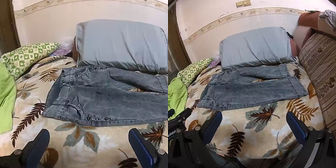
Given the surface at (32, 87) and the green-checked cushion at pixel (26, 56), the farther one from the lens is the green-checked cushion at pixel (26, 56).
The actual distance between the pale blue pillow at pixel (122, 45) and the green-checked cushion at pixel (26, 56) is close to 61 cm.
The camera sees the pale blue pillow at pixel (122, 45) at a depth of 58 cm.
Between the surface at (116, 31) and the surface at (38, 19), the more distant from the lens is the surface at (38, 19).
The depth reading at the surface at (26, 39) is 103 cm.
